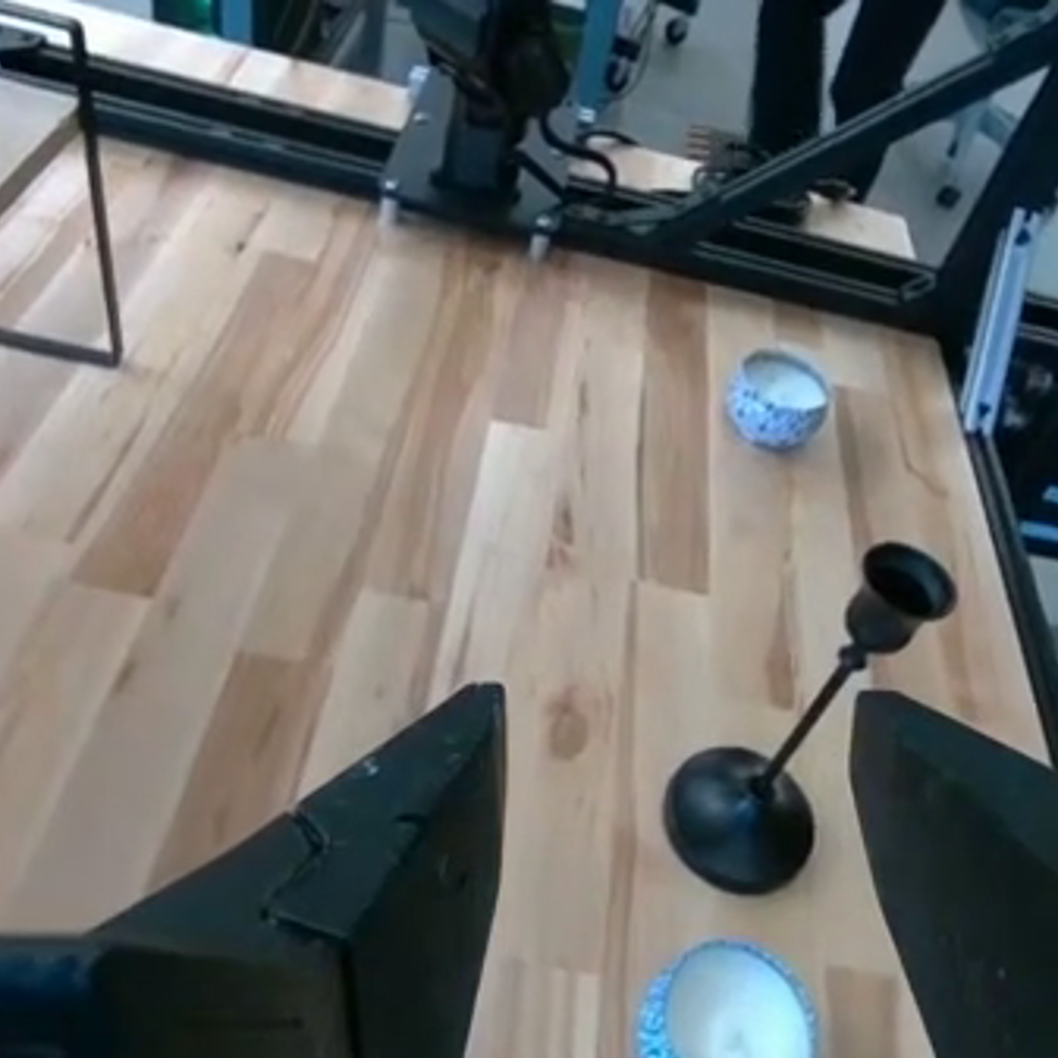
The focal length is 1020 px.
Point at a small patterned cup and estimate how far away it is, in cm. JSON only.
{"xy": [726, 1009], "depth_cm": 37.5}
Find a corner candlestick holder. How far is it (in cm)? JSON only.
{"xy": [733, 811], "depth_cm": 43.9}
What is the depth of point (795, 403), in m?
0.627
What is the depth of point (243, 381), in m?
0.578
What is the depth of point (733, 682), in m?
0.513
